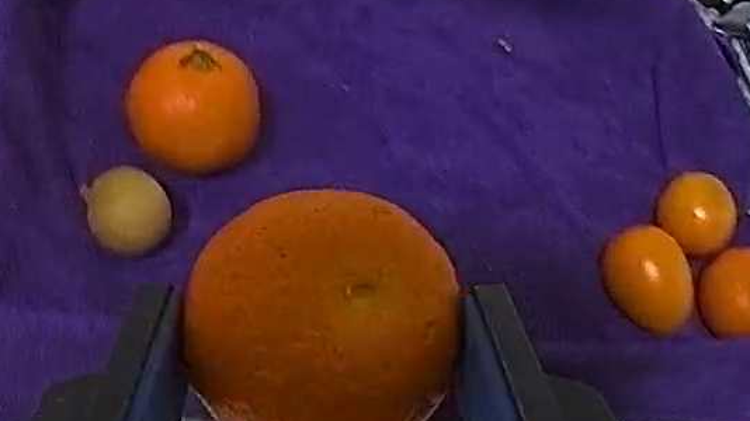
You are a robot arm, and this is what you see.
Input: If I tell someone to run a cable straight from the camera to one object, which needs more cable, the small yellow fruit near 127,206 or the tangerine near 322,302?
Output: the small yellow fruit
Input: To remove the small yellow fruit near 127,206 from the shot by discarding one half, right or left, which half goes?
Output: left
Input: Is the small yellow fruit near 127,206 neither left of the centre nor in the exact middle of the photo?
Output: no
Input: If depth keying removed only the more distant of the small yellow fruit near 127,206 and the tangerine near 322,302, would the tangerine near 322,302 stay in the picture?
Output: yes
Input: With 12 o'clock as straight ahead, which is closer to the direction of the purple towel near 510,93 for a viewer at the camera looking where it looks: 9 o'clock or 3 o'clock?
Output: 3 o'clock
